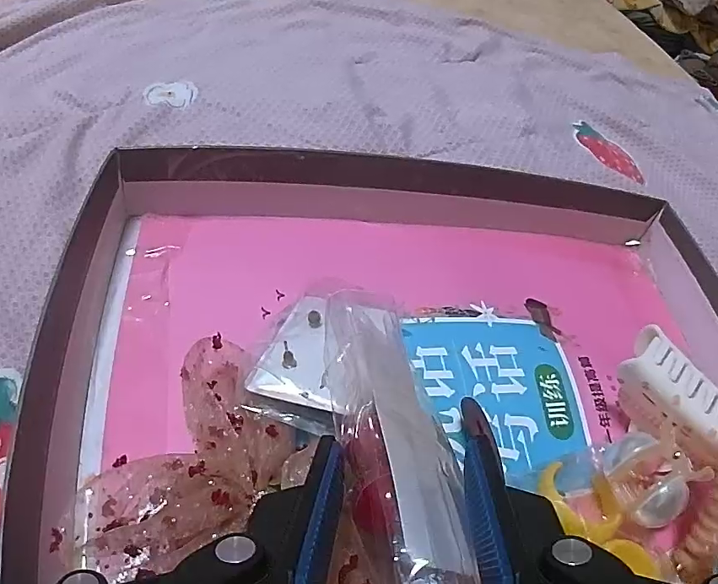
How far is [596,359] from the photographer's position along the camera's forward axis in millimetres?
223

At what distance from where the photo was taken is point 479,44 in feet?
1.42

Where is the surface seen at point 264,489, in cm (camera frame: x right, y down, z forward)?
(-2.7, 5.4, 13.4)

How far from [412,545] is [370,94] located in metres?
0.29

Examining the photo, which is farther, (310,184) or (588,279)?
(588,279)

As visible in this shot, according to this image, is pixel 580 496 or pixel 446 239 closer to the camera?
pixel 580 496

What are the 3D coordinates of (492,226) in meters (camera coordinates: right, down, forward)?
(0.070, -0.035, 0.266)

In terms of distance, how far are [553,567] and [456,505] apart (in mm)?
50

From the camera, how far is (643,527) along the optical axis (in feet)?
0.50

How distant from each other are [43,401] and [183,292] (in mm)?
81

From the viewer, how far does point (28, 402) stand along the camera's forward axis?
13.1 centimetres

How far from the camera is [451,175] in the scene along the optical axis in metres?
0.25

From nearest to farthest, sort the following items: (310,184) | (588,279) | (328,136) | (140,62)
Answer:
(310,184), (588,279), (328,136), (140,62)

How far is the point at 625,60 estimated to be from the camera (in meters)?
0.54

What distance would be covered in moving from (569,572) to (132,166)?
224mm

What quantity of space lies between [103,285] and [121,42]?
23.1 cm

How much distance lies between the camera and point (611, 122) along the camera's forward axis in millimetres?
392

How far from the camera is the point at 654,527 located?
0.15 metres

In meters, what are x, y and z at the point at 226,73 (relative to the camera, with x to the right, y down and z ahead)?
(-0.088, -0.143, 0.313)

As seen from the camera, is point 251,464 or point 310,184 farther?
point 310,184

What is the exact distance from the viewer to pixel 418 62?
37.8cm

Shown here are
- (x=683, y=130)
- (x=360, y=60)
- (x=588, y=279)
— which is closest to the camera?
(x=588, y=279)

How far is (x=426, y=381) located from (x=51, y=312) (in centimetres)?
14.1
